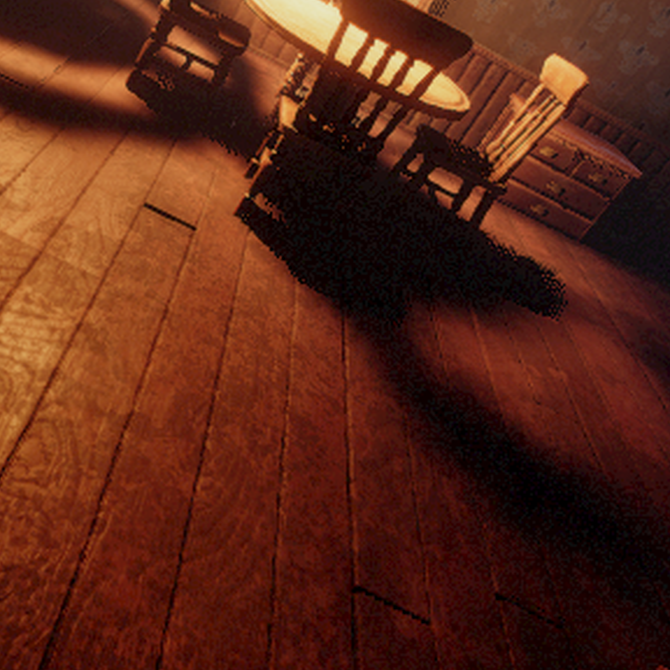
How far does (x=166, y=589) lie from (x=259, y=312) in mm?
1311

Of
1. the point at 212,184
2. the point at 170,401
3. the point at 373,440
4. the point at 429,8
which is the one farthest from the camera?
the point at 429,8

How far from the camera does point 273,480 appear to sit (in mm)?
2313

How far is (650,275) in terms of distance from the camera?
6.43 meters

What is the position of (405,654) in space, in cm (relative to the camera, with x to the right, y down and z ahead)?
(16, 81, 212)

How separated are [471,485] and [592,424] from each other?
1141mm

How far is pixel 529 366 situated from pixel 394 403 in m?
1.16

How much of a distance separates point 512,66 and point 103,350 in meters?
4.77

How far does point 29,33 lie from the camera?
151 inches

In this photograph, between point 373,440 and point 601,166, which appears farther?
point 601,166

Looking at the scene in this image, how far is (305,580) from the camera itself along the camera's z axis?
211 cm

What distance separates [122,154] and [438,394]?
1775 millimetres

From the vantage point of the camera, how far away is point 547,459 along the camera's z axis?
329cm

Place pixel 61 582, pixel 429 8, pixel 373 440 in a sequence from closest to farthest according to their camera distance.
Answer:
pixel 61 582
pixel 373 440
pixel 429 8

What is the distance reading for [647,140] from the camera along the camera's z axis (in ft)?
20.8

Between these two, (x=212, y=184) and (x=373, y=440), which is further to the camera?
(x=212, y=184)

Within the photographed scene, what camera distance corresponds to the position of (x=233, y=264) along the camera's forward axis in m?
3.13

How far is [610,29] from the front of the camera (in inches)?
230

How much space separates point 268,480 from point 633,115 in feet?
17.1

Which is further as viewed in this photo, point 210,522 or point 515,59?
point 515,59

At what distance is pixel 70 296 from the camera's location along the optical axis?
2.41 meters

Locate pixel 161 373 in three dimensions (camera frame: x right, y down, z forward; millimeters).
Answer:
(-566, 116, 2380)

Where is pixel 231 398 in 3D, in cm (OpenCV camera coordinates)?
(-35, 20, 248)
